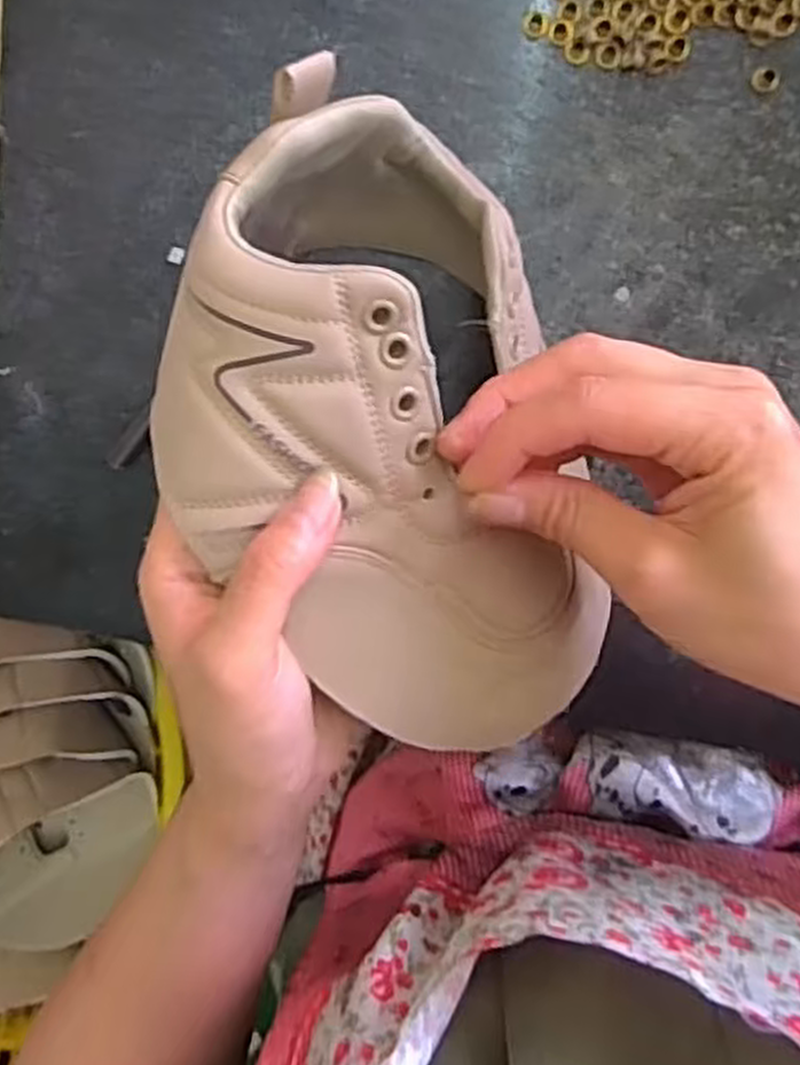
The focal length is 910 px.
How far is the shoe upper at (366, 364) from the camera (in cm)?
29.0
